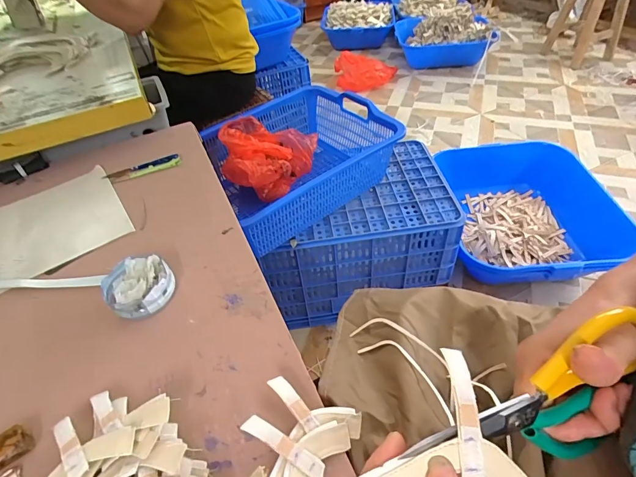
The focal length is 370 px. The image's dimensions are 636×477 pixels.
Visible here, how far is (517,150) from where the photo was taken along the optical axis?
139.2cm

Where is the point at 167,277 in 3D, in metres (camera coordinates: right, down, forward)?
(-0.162, 0.042, 0.399)

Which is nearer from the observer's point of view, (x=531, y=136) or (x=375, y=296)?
(x=375, y=296)

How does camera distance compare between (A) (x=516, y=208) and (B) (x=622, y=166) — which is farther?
(B) (x=622, y=166)

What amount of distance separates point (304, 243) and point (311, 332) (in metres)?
0.370

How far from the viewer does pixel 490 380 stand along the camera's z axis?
416mm

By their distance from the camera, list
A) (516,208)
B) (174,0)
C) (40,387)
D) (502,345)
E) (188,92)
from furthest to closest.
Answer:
(516,208) > (188,92) > (174,0) > (502,345) > (40,387)

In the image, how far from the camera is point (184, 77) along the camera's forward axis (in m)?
0.958

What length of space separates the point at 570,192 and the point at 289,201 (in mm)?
1134

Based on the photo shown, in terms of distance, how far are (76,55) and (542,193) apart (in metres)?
1.482

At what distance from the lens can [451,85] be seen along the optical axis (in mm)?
2187

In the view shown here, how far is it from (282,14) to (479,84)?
49.44 inches

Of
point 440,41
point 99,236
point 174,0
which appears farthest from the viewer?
point 440,41

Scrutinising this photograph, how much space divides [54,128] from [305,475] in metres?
0.583

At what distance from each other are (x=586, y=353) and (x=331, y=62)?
8.823 feet

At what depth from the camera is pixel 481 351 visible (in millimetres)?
436

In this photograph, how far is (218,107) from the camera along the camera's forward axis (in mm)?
1039

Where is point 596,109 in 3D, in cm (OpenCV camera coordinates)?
(142.5, -66.2, 189.4)

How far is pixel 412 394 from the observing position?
38.0 cm

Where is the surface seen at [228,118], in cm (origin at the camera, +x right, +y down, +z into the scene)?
(-25.3, -33.9, 104.5)

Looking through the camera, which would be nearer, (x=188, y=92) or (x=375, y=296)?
(x=375, y=296)

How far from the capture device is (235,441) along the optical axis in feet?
1.010

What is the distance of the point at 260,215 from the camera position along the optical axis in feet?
2.449
